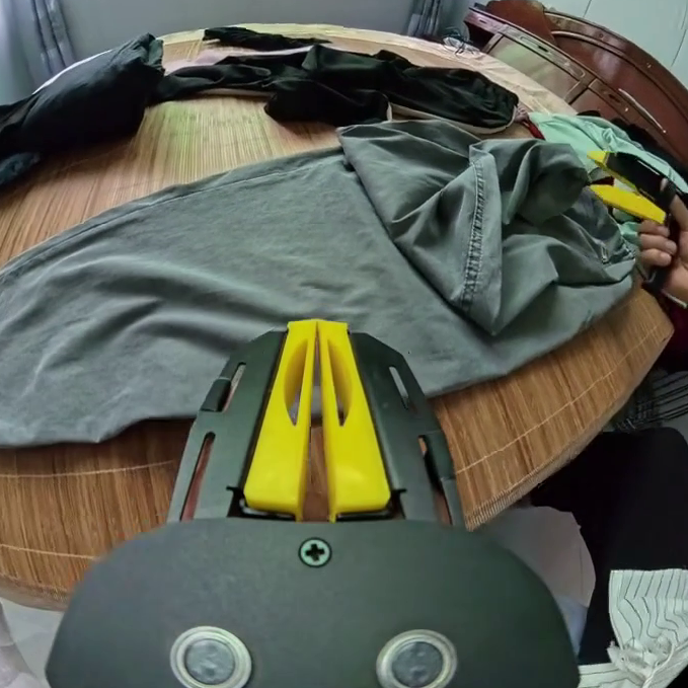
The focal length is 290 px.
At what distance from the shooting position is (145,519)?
0.160 metres

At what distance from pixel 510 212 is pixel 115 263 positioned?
0.488 m

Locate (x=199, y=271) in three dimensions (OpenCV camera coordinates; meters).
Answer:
(-0.138, -0.069, 0.245)

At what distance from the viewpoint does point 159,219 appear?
0.849ft

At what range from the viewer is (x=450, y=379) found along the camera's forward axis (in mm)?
243

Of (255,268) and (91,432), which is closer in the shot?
(91,432)

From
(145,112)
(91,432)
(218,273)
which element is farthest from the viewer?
(145,112)

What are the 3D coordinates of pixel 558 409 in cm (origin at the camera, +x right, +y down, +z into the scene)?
(23.8, 7.4, 26.3)

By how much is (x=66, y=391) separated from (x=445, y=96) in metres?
0.847

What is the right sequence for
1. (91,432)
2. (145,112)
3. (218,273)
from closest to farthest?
(91,432), (218,273), (145,112)

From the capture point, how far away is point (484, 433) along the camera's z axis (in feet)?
0.777

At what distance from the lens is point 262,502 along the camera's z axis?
61 mm

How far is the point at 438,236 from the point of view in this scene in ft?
0.945

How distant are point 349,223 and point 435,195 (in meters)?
0.105

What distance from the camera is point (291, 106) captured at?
13.94 inches

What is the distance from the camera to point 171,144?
318mm

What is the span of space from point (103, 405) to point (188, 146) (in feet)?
1.235

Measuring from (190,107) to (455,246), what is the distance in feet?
1.711

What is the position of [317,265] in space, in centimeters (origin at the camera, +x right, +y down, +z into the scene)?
(-2.5, -7.5, 26.7)

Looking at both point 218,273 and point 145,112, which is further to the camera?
point 145,112

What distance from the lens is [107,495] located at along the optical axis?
158 mm

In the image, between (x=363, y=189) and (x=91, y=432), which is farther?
(x=363, y=189)

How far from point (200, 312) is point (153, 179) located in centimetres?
23.4
